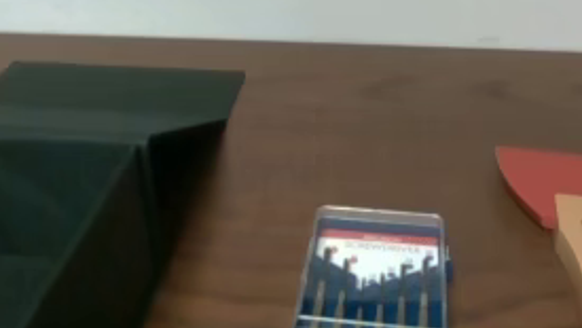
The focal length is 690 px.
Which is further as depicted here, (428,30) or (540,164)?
(428,30)

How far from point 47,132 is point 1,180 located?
37mm

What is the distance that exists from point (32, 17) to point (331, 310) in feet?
1.409

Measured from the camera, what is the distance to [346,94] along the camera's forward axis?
0.533m

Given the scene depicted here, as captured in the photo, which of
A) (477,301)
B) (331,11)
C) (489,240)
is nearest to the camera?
(477,301)

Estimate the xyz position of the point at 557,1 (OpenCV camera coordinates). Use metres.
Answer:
(0.219, -0.134, 0.553)

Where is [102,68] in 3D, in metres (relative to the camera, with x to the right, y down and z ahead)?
(-0.154, -0.078, 0.564)

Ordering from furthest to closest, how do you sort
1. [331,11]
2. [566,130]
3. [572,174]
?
1. [331,11]
2. [566,130]
3. [572,174]

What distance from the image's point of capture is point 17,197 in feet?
1.155

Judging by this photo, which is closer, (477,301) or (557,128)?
(477,301)

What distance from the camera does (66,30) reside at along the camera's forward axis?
24.45 inches

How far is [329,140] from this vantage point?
18.68 inches

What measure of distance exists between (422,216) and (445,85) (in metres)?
0.186

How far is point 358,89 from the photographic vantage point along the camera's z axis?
1.758ft

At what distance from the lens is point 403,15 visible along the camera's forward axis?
0.574 m

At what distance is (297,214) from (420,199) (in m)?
0.075

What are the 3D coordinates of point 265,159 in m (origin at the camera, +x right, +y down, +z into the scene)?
(-0.016, -0.003, 0.455)

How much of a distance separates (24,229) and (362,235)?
18.0 centimetres

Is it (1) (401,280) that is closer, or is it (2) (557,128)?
(1) (401,280)

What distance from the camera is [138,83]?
540mm

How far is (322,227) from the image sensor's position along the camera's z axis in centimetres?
38.6

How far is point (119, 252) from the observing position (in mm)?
297
